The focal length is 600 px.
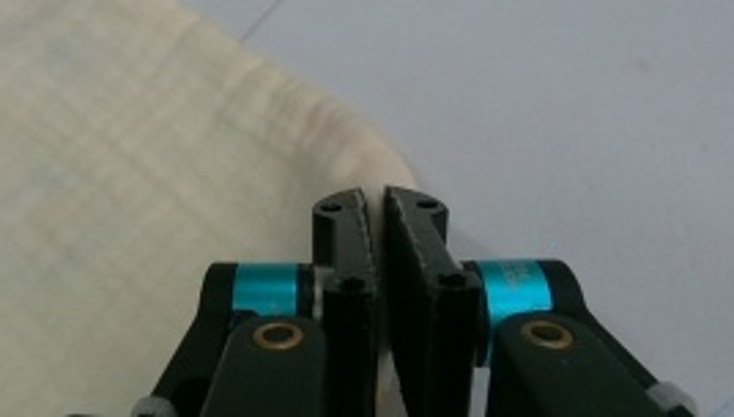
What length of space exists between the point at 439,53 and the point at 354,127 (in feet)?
0.12

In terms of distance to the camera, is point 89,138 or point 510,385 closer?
point 510,385

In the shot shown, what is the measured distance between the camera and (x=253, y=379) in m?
0.06

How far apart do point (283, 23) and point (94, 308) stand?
0.08m

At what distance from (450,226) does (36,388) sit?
86mm

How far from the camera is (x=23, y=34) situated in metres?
0.15

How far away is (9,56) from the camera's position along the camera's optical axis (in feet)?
0.49

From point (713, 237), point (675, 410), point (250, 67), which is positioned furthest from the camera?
point (250, 67)

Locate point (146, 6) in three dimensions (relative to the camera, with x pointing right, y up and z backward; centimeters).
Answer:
(-5.9, 5.4, -15.4)

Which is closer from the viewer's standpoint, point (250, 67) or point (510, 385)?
point (510, 385)

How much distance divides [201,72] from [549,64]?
81 millimetres

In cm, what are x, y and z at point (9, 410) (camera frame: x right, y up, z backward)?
(-6.8, -3.8, -10.6)

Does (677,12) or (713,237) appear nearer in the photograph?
(713,237)

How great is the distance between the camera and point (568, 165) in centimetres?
12.6

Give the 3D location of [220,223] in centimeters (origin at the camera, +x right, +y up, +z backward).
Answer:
(-3.1, -0.3, -12.2)

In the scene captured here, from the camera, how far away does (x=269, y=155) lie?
0.12 metres

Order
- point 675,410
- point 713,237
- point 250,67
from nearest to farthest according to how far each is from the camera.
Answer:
point 675,410
point 713,237
point 250,67

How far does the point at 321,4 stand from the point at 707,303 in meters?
0.11

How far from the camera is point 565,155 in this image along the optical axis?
127 millimetres

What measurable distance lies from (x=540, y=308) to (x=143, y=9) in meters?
0.13

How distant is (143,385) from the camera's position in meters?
0.11

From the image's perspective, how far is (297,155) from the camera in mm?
115

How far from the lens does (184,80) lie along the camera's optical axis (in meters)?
0.14
